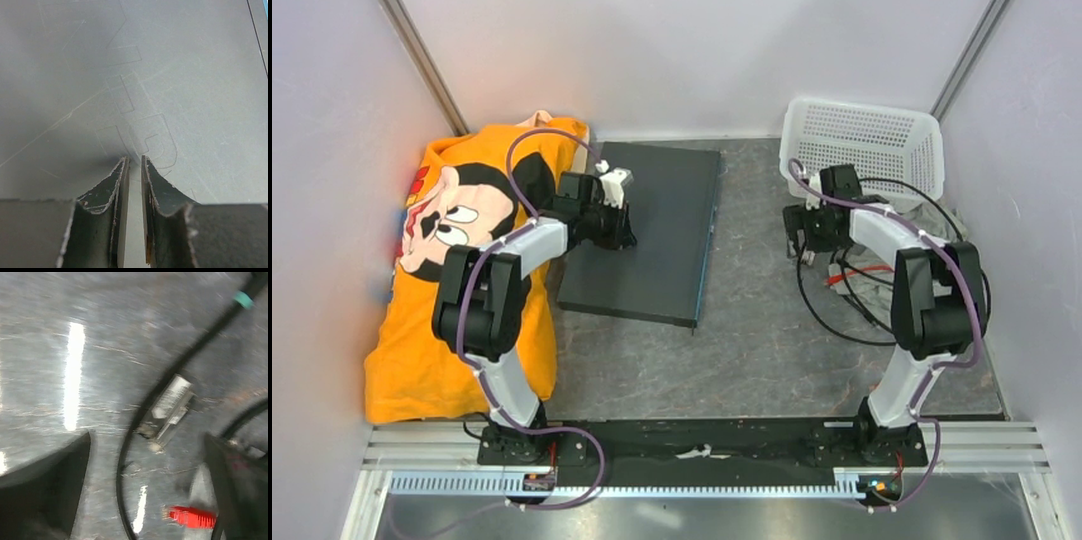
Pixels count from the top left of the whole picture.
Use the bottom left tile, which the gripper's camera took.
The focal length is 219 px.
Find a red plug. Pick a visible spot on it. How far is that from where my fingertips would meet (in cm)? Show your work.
Where the fingertips would meet: at (147, 437), depth: about 14.9 cm
Red plug: at (193, 516), depth: about 17.1 cm
Ahead = object depth - fingertip depth = 17.1 - 14.9 = 2.2 cm
Right of the fingertips: about 3.6 cm
Down from the fingertips: about 6.6 cm
Total distance = sqrt(ahead^2 + right^2 + down^2) = sqrt(2.2^2 + 3.6^2 + 6.6^2) = 7.8 cm
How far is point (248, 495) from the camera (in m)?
0.08
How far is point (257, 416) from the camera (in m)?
0.17
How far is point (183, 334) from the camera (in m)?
0.15
